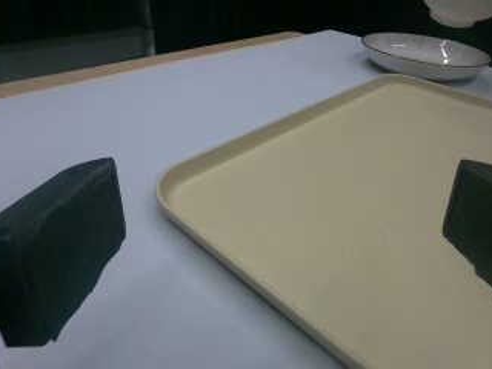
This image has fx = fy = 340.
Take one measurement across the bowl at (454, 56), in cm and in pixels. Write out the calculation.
Real span ≈ 15.4 cm
Edge pixels: (368, 47), (484, 67)
Apparent span = sqrt((484 - 368)^2 + (67 - 47)^2) = 118 px
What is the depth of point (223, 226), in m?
0.206
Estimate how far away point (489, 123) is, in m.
0.355
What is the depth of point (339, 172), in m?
0.263
